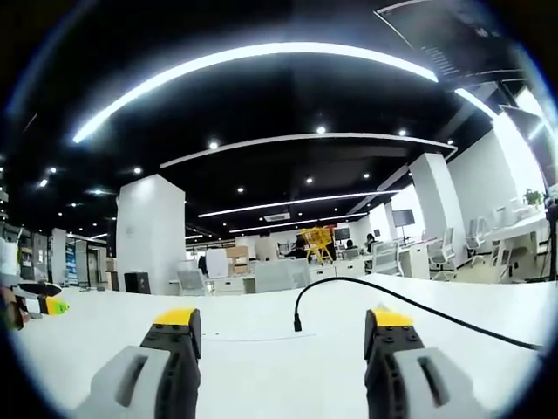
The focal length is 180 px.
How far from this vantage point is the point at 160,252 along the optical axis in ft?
7.981

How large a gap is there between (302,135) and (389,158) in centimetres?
248.0

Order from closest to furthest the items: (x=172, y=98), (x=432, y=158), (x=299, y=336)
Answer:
(x=299, y=336) < (x=172, y=98) < (x=432, y=158)

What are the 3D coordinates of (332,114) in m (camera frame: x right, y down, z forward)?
(0.788, -1.655, 2.422)

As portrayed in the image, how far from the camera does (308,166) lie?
3.899m

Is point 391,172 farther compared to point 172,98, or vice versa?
point 391,172

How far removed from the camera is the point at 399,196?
215.31 inches

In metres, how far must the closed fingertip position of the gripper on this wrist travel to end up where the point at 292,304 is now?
0.560

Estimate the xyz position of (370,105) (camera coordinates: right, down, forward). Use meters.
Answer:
(1.349, -1.780, 2.155)

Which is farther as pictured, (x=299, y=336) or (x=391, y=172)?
(x=391, y=172)

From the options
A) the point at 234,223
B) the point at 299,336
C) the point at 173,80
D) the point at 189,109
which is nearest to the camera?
the point at 299,336

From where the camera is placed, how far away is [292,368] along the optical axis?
21.4 cm

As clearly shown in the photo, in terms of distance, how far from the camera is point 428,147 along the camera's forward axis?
2.916m

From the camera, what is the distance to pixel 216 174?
3716mm

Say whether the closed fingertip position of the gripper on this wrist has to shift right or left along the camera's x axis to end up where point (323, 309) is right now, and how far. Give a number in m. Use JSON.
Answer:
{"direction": "right", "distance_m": 0.116}

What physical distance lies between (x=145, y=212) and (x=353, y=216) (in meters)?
5.656

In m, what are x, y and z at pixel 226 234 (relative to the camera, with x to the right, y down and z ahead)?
(-1.717, 0.384, 5.552)

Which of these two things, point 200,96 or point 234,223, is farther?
point 234,223

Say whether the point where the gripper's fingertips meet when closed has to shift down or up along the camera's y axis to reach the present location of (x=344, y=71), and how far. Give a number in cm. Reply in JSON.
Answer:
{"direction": "up", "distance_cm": 192.3}

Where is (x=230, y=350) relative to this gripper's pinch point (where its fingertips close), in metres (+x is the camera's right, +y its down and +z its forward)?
(-0.111, 0.196, 0.160)

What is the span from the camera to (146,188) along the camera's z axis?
2442 mm

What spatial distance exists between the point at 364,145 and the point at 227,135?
8.454ft

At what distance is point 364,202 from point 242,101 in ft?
15.520

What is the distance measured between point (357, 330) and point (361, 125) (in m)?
3.240

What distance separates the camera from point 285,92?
1.988 metres

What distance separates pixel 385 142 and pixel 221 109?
308.6 cm

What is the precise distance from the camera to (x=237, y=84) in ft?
5.724
